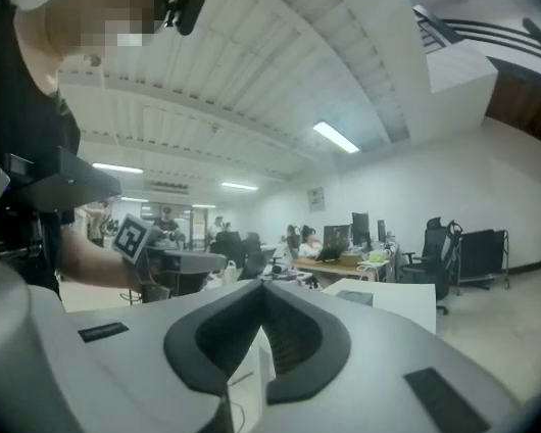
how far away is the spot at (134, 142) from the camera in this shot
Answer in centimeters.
Depth: 268.4 cm.
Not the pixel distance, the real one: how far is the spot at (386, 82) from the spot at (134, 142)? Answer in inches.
roughly 207.3 in
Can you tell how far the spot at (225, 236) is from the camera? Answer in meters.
Somewhere near 2.495 m.
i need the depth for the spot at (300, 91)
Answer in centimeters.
The camera is 202.0 cm from the spot at (300, 91).
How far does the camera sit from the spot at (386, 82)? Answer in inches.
Somewhere near 64.6 in.
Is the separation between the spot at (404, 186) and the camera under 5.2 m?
yes
